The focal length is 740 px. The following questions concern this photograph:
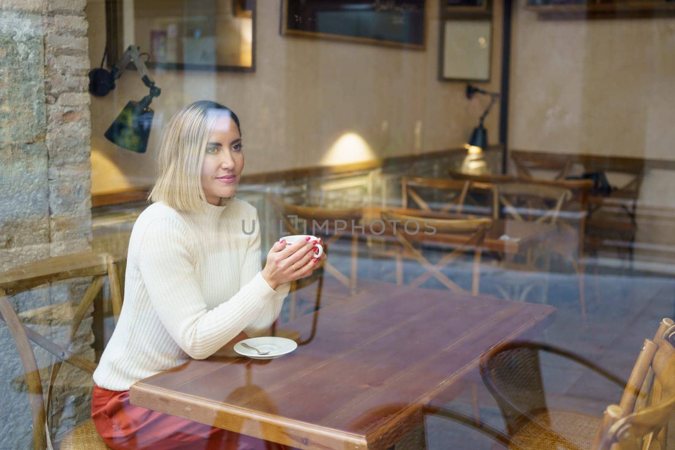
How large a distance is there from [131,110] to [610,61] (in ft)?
7.71

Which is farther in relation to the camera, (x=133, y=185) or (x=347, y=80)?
(x=347, y=80)

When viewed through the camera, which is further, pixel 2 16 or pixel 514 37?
pixel 514 37

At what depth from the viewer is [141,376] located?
1.71m

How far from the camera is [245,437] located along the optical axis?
1540mm

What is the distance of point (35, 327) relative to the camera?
2133mm

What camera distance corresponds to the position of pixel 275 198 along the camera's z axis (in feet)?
11.3

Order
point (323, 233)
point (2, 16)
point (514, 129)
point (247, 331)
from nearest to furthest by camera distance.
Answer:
point (247, 331) < point (2, 16) < point (323, 233) < point (514, 129)

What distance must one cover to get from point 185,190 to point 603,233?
2.71 meters

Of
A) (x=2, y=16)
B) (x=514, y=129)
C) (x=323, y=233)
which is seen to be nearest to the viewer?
(x=2, y=16)

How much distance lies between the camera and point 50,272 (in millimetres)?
2193

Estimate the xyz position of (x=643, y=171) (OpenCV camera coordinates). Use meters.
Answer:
(1.48, -0.26, 3.58)

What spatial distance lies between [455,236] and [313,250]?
154cm

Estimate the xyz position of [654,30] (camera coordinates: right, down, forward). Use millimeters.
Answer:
(1475, -905, 3449)

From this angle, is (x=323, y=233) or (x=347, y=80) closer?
(x=323, y=233)

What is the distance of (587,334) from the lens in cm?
346

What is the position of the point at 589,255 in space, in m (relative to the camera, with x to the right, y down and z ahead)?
(1.31, 0.16, 3.85)

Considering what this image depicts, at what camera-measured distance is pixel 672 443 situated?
73.2 inches

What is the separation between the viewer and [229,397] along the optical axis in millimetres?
1388

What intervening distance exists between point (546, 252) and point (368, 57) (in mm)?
1417

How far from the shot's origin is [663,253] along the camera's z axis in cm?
357

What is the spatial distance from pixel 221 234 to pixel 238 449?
1.63ft

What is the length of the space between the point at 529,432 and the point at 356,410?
0.71m
